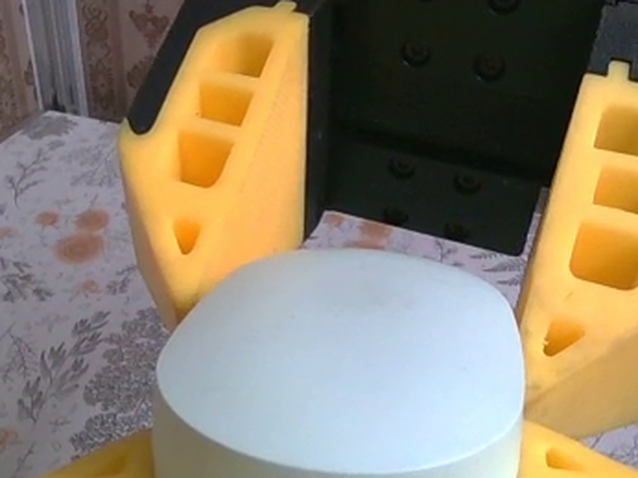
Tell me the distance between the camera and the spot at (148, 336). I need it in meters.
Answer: Seen from the camera, the spot at (148, 336) lies at a depth of 0.519 metres.
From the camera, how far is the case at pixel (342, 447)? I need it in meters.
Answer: The z-distance from the camera to the case at pixel (342, 447) is 0.066 metres.
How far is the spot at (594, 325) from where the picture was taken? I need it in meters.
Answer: The range from the camera to the spot at (594, 325) is 0.100 metres.
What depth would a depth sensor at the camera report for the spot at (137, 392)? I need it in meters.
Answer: The depth of the spot at (137, 392) is 0.476 metres.
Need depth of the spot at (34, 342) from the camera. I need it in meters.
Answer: The spot at (34, 342) appears at a camera distance of 0.506 metres.
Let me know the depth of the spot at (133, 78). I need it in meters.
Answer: The spot at (133, 78) sits 0.826 metres from the camera.
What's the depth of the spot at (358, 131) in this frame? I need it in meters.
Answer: The depth of the spot at (358, 131) is 0.171 metres.
